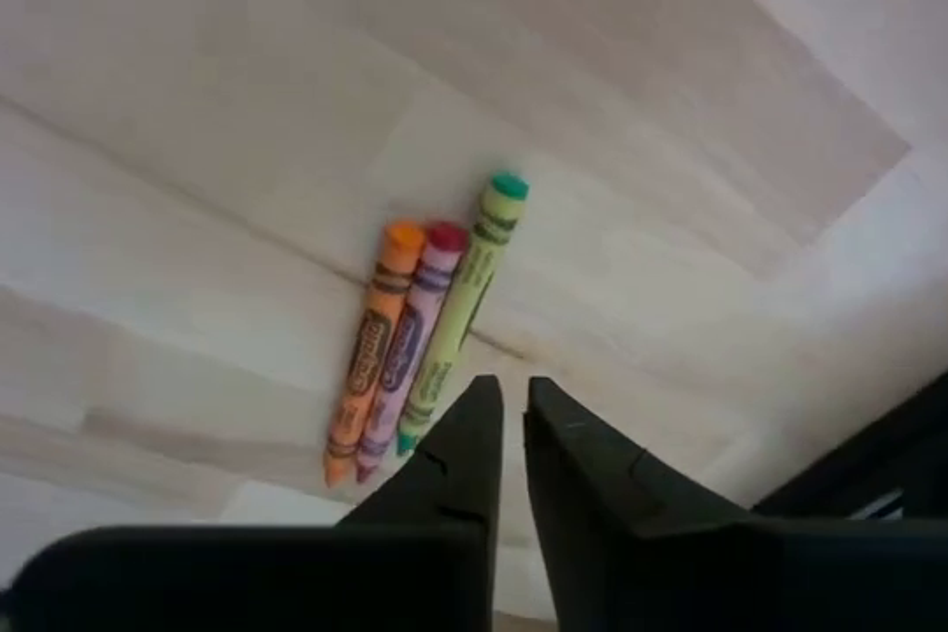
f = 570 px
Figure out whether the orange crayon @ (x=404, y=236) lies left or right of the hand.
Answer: left
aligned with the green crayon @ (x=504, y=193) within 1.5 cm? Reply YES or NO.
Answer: NO
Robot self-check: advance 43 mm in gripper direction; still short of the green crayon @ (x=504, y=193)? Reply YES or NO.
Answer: NO
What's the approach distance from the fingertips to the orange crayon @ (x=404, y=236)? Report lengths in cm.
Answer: 2.7 cm
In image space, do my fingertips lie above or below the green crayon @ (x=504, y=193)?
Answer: below
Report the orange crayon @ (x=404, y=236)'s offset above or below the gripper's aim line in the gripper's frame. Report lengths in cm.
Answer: up: 2.7 cm
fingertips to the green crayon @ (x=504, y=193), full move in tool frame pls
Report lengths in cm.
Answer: left: 0.3 cm, up: 3.6 cm, forward: 2.7 cm
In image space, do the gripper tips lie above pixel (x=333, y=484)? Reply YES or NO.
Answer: YES
